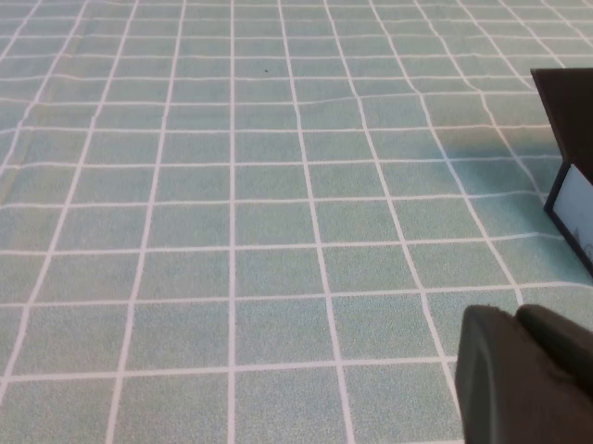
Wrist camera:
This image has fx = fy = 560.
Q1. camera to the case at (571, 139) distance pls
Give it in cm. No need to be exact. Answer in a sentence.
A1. The case at (571, 139) has a depth from the camera of 31 cm.

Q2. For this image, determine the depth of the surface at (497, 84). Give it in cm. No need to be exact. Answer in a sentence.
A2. From where the picture was taken, the surface at (497, 84) is about 45 cm away.

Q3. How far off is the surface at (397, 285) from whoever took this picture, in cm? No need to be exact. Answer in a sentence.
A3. The distance between the lens and the surface at (397, 285) is 29 cm.

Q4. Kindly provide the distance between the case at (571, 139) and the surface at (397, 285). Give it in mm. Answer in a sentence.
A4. The vector from the case at (571, 139) to the surface at (397, 285) has a length of 126 mm.

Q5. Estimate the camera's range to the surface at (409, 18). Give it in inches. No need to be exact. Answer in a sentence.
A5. The distance between the lens and the surface at (409, 18) is 22 in.

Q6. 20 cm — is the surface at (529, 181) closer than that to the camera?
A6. No.

